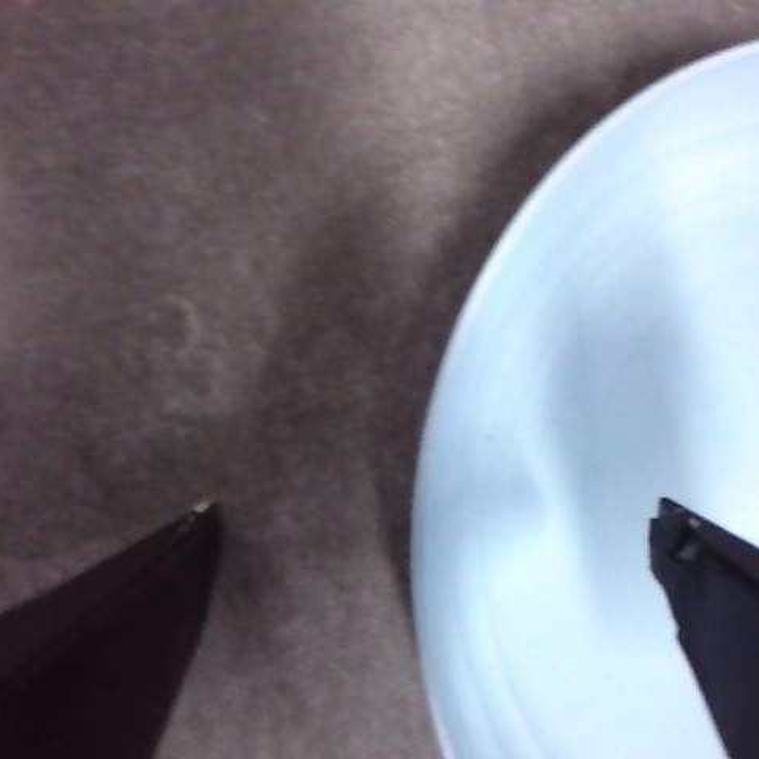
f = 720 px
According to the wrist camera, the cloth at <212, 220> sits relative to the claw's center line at 5.2 cm up.
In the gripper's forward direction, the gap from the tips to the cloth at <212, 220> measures 2.9 cm.
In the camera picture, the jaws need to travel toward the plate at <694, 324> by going up.
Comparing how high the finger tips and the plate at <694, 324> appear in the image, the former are lower.
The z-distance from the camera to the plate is 15.9 cm.
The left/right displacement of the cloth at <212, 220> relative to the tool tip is 4.4 cm to the left.
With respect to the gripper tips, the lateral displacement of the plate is 5.7 cm to the right.
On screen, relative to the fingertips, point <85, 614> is lower.
